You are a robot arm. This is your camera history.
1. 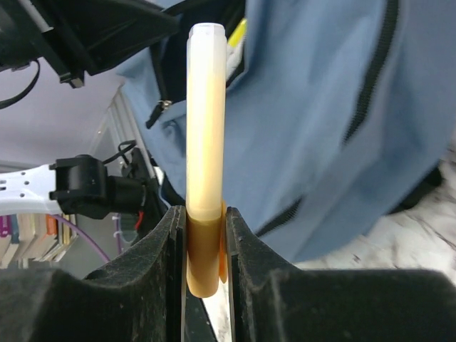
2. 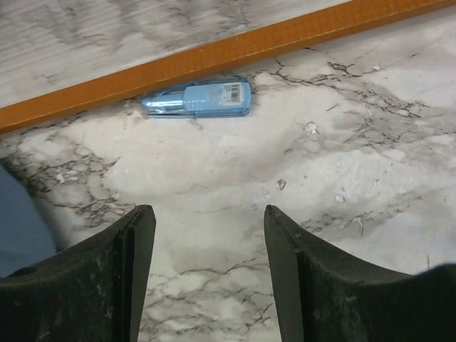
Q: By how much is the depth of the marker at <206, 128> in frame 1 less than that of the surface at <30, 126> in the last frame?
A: 15.0 cm
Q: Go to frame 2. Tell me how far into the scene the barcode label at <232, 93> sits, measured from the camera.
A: 21.9 cm
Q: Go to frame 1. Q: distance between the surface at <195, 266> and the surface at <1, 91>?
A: 68.3 cm
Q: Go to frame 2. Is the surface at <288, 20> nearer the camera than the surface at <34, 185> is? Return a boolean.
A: true
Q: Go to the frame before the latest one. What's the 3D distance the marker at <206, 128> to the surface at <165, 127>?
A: 23.8 cm
